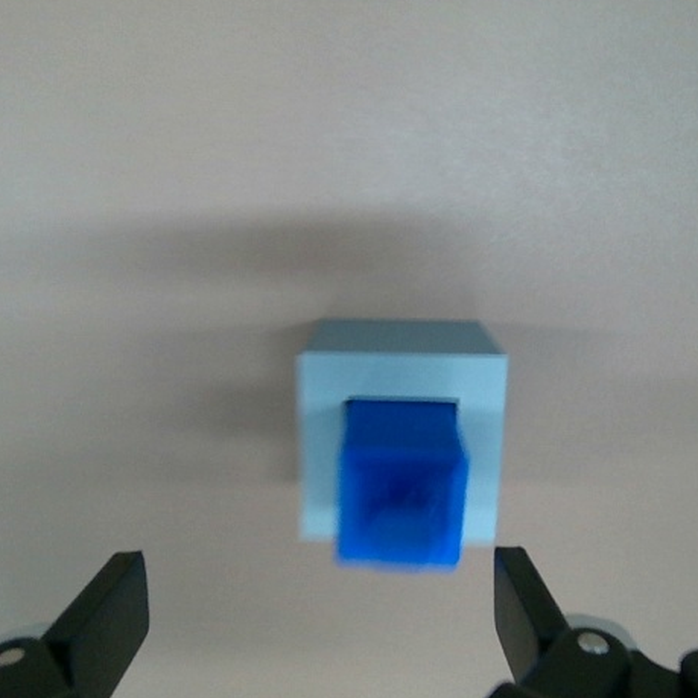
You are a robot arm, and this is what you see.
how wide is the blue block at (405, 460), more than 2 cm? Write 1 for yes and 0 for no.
1

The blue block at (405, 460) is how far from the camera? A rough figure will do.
21 cm from the camera.

